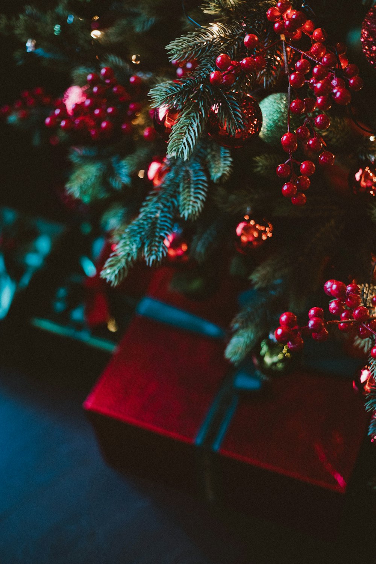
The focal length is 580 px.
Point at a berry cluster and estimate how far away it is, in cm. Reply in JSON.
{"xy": [101, 109], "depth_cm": 65.0}
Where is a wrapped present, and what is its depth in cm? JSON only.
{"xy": [228, 428], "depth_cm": 74.6}
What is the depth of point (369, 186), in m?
0.555
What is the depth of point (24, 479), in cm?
89.4
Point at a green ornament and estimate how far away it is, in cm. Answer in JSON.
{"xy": [275, 118], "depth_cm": 54.6}
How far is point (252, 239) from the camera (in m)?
0.616
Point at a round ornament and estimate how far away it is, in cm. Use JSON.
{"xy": [239, 134], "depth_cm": 51.9}
